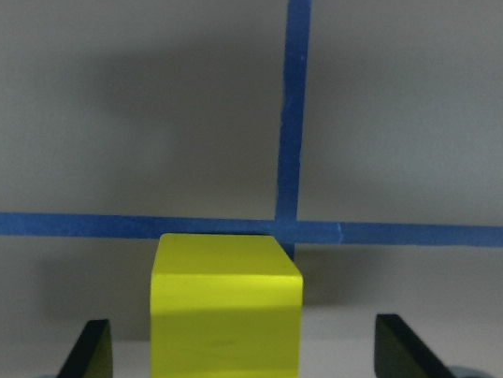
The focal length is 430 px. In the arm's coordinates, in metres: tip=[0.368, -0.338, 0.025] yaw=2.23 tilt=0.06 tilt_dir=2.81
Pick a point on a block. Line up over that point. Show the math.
Block: at (227, 292)
Where the gripper would land: (240, 327)
Gap right in the image ~ -0.006 m
Gap up in the image ~ 0.020 m
Image right, in the arm's axes = (cos(yaw), sin(yaw)) = (cos(2.23), sin(2.23)) = (-0.612, 0.790)
Image up, in the arm's axes = (-sin(yaw), cos(yaw)) = (-0.790, -0.612)
Move = gap right * image right + gap up * image up = -0.006 * (-0.612, 0.790) + 0.020 * (-0.790, -0.612) = (-0.012, -0.017) m
New position = tip + move = (0.368, -0.338) + (-0.012, -0.017) = (0.356, -0.355) m
Distance to move = sqrt((-0.012)**2 + (-0.017)**2) = 0.021 m
Lined up before moving (within 0.02 m)? 0.021 >= 0.02, so no
